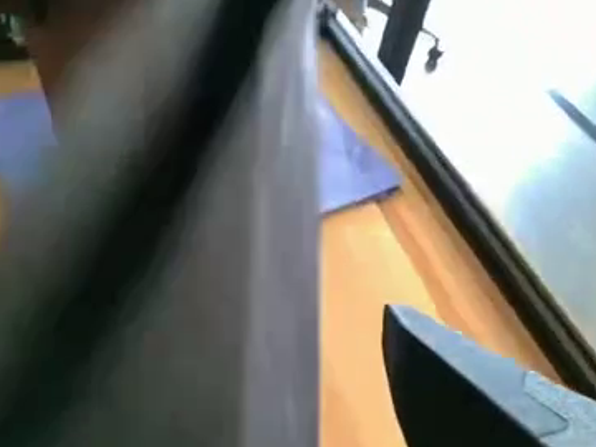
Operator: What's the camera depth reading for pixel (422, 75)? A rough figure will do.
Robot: Pixel (422, 75) sits about 7 feet away.
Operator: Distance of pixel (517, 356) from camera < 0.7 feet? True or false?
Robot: false
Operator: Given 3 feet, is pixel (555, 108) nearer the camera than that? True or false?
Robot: false
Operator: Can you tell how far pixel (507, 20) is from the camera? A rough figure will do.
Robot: It's about 8 feet away.
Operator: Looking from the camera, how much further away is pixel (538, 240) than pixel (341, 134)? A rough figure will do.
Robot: About 4 feet further away.
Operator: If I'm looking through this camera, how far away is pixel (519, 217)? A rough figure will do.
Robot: That's 5 feet.
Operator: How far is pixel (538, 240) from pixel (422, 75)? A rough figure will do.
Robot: I'd say 3 feet.
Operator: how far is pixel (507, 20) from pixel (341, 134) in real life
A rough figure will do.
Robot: That's roughly 8 feet.
